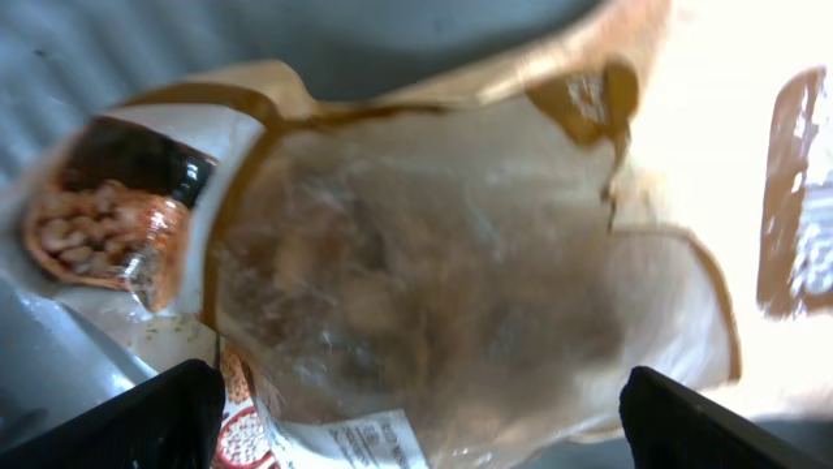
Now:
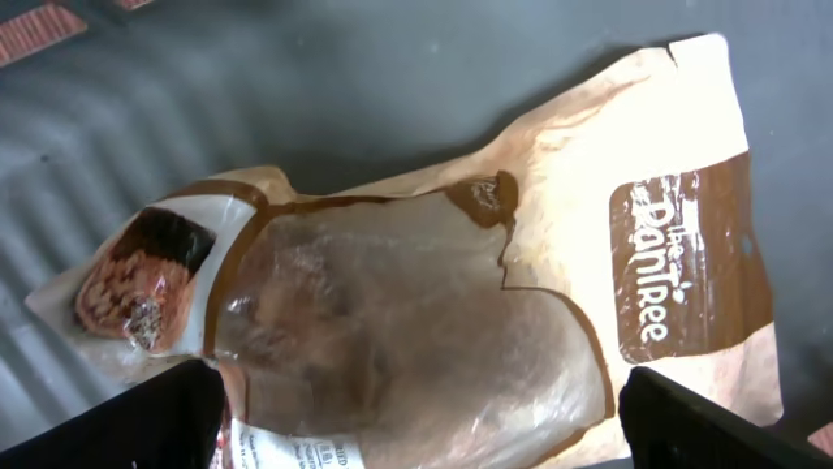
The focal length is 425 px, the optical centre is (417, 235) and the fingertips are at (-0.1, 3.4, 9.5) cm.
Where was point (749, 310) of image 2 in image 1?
out of view
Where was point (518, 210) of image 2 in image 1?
[636, 115]
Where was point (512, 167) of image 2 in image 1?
[628, 50]
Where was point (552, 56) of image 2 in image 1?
out of view
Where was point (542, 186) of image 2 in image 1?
[674, 76]
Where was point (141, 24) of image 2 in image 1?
out of view
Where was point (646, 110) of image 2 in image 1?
out of view
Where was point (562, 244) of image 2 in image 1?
[698, 161]
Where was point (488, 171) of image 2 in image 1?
[592, 60]
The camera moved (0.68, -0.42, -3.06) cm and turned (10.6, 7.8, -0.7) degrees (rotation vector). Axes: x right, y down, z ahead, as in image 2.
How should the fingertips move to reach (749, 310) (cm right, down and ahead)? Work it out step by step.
Match in image 1: out of view, so can't triangulate
Depth by eye ≈ 16.4 cm
Right of the camera ≈ 13.0 cm
Down from the camera ≈ 2.9 cm
From the fingertips = (right, down, depth) - fingertips = (13.0, 2.9, 16.4) - (-0.1, 3.4, 9.5) = (13.1, -0.5, 6.9) cm
Between the fingers? no
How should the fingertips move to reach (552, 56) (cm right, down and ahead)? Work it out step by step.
Match in image 1: out of view, so can't triangulate
Depth by eye ≈ 14.8 cm
Right of the camera = (x - centre x) · depth / focal length = (552 - 417) · 14.8 / 425 = 4.7 cm
Down from the camera = (y - centre y) · depth / focal length = (56 - 235) · 14.8 / 425 = -6.2 cm
From the fingertips = (right, down, depth) - fingertips = (4.7, -6.2, 14.8) - (-0.1, 3.4, 9.5) = (4.8, -9.6, 5.3) cm
Between the fingers? no
